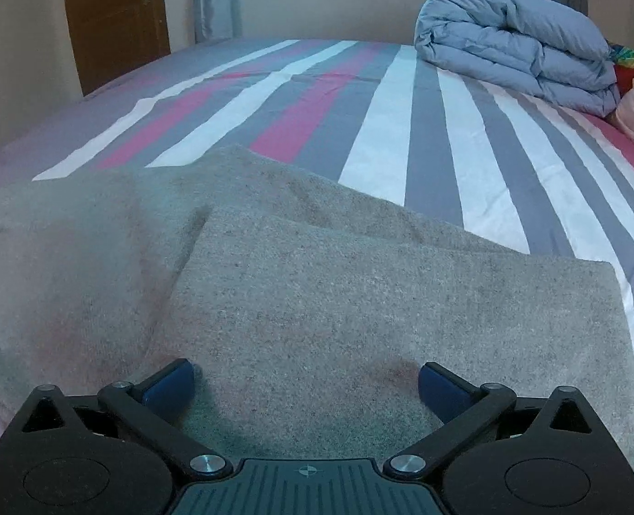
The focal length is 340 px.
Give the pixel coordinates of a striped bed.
(399, 118)
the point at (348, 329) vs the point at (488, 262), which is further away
point at (488, 262)
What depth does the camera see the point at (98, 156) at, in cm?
30.2
